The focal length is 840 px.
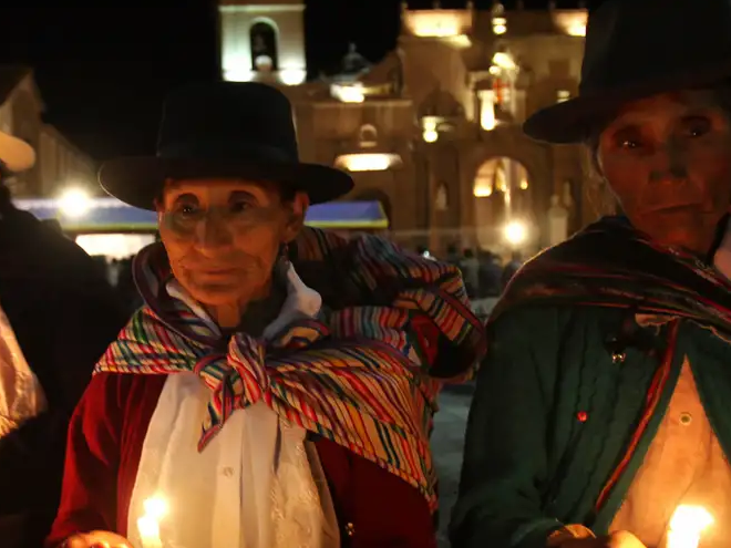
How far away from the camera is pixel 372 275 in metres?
2.50

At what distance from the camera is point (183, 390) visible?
7.29 ft

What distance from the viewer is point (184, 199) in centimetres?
223

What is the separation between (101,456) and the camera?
91.1 inches

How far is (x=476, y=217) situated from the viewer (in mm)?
38963

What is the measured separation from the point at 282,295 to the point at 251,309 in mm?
100

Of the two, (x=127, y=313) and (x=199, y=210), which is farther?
(x=127, y=313)

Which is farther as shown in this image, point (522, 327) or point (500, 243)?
point (500, 243)

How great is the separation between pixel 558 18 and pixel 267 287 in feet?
144

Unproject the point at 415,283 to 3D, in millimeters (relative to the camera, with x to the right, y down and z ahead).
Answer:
(147, 29, 2475)

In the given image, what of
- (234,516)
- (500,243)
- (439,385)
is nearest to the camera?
(234,516)

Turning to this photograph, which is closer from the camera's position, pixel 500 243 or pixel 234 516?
pixel 234 516

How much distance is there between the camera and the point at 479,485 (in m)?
2.32

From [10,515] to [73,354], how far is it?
0.56 meters

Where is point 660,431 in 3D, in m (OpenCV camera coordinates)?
(0.79, 0.42, 2.28)

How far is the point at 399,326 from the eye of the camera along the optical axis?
235cm

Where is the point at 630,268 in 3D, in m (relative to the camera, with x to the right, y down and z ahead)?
(0.71, -0.01, 2.27)

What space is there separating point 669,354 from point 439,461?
5603 millimetres

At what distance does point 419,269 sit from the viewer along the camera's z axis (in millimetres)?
2485

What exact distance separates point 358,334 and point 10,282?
137cm

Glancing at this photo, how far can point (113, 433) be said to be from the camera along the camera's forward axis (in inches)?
90.8

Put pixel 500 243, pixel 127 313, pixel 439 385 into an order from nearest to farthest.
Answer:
1. pixel 439 385
2. pixel 127 313
3. pixel 500 243

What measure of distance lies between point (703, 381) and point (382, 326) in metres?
0.85
